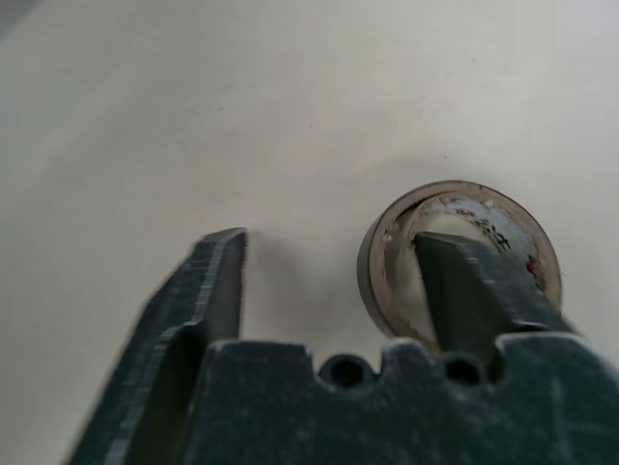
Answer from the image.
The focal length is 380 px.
[request] please estimate depth for the small grey tape roll seen at (485, 215)
[reply] 115 millimeters.
[request] please estimate depth for pixel (359, 247)
[reply] 113 millimeters.
[request] please estimate depth for pixel (149, 334)
[reply] 62 millimeters.
[request] please estimate depth for pixel (453, 75)
[reply] 130 millimeters.
